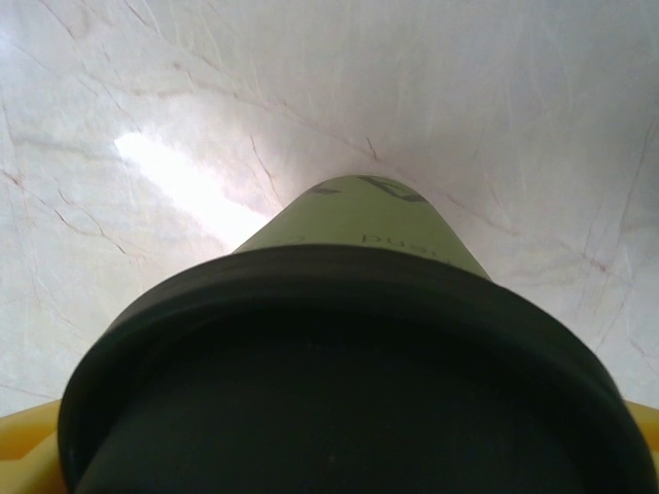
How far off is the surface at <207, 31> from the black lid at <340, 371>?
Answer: ~13.2 centimeters
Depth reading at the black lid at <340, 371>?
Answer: ~4.2 centimeters
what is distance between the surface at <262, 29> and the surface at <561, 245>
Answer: ~13.1 centimeters
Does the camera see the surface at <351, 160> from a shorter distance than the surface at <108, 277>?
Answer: Yes
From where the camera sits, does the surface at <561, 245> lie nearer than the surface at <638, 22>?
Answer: No
